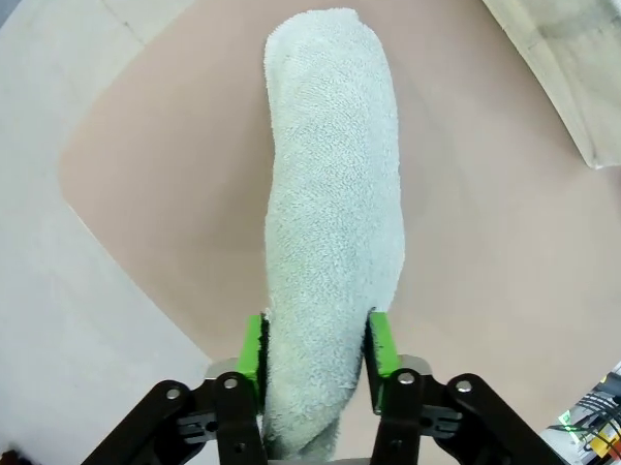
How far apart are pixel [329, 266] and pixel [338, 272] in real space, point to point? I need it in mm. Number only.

4

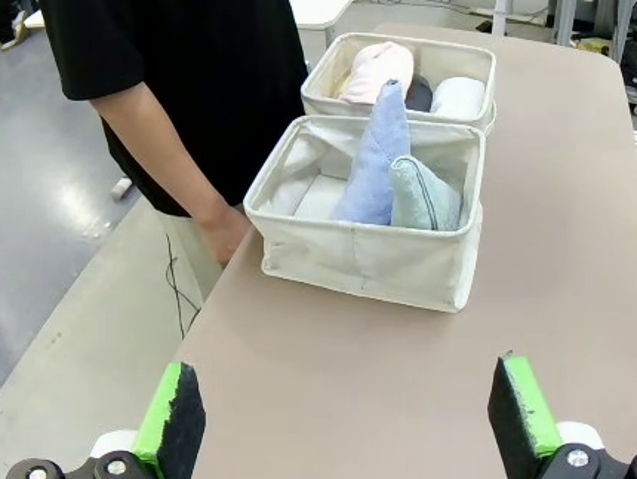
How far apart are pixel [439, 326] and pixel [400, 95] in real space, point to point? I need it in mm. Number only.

298

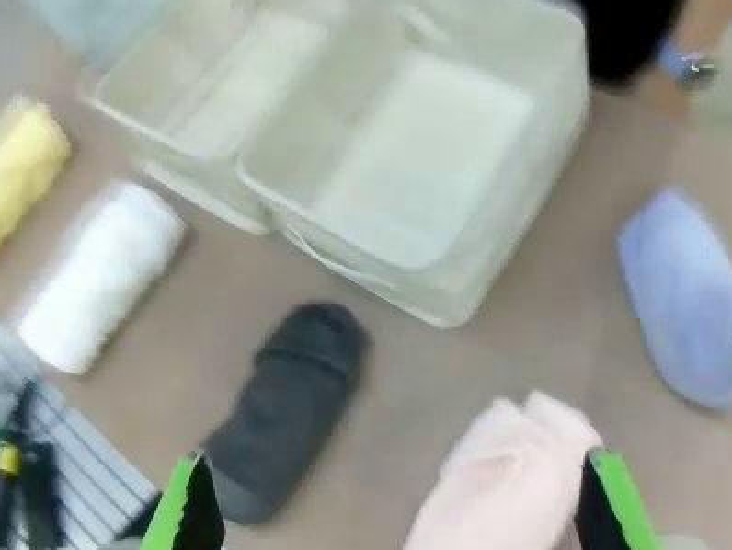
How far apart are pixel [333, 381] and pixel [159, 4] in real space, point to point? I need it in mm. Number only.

585

